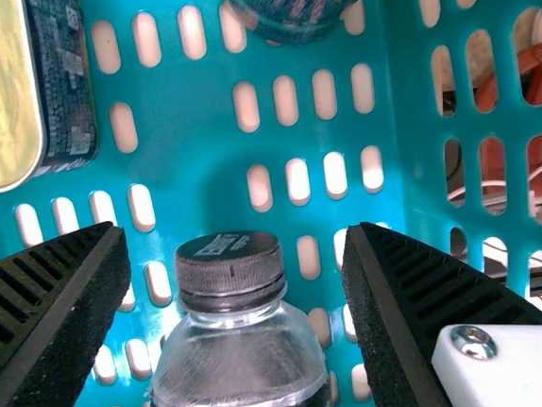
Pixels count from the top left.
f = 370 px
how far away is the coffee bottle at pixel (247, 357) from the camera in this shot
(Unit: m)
about 0.122m
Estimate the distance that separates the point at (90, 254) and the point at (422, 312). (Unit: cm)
about 8.5cm
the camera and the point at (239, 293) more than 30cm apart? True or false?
false
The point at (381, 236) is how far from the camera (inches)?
about 4.4in
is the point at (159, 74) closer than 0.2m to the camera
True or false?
true
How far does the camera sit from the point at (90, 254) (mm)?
about 99mm
